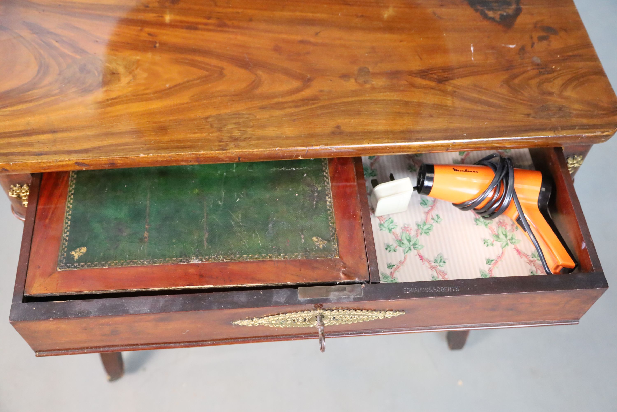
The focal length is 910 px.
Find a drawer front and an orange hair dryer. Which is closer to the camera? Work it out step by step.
Drawer front: pixel (261, 304), depth ~ 100.6 cm
Orange hair dryer: pixel (500, 200), depth ~ 112.1 cm
Compare the depths: 100.6 < 112.1
Closer: drawer front
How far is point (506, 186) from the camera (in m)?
1.118
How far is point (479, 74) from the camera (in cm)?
107.7
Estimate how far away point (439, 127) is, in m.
1.039
